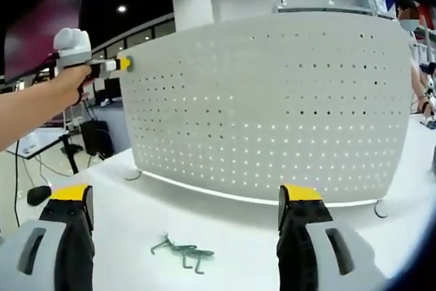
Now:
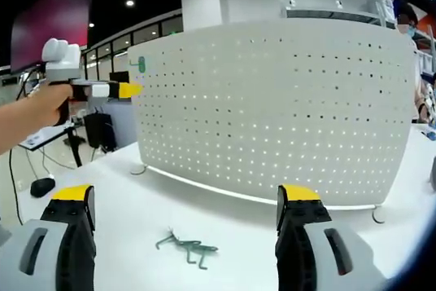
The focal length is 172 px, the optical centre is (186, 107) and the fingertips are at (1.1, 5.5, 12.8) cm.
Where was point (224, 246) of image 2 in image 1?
[220, 250]
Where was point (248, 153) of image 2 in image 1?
[241, 154]
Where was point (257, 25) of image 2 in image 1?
[250, 22]
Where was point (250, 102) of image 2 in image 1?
[243, 101]
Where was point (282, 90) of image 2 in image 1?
[275, 87]
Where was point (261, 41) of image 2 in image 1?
[253, 37]
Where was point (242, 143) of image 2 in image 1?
[235, 143]
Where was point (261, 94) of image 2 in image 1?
[252, 93]
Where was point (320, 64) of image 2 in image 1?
[314, 58]
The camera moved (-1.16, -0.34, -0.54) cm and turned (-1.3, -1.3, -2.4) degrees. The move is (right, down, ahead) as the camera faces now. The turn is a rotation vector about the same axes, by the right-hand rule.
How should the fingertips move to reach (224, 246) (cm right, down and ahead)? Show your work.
Same point in image 1: (220, 250)
Lens distortion: too large to triangulate
Depth ≈ 22.0 cm
Right of the camera ≈ 6.6 cm
Down from the camera ≈ 23.8 cm
From the fingertips = (right, down, depth) - fingertips = (6.6, 23.8, 22.0) - (1.1, 5.5, 12.8) = (5.5, 18.3, 9.2) cm
Would closing now pinch that exact spot? no
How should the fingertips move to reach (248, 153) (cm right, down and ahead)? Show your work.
Same point in image 1: (241, 154)
Lens distortion: small
With the camera's turn undone = (241, 154) rotated by (1.3, 1.3, 2.4) degrees = (243, 153)
Disparity in x = 243 - 248 = -5 px, too small to triangulate
Depth ≈ 32.0 cm
Right of the camera ≈ 12.5 cm
Down from the camera ≈ 9.1 cm
From the fingertips = (right, down, depth) - fingertips = (12.5, 9.1, 32.0) - (1.1, 5.5, 12.8) = (11.4, 3.6, 19.2) cm
Would closing now pinch that exact spot? no
